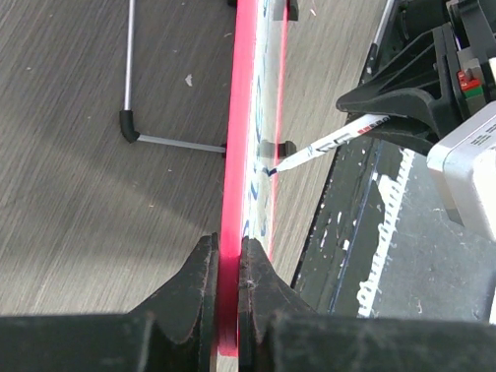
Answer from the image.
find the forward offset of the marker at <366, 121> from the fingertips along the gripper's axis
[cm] 13.4 cm forward.
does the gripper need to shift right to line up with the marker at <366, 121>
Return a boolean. True
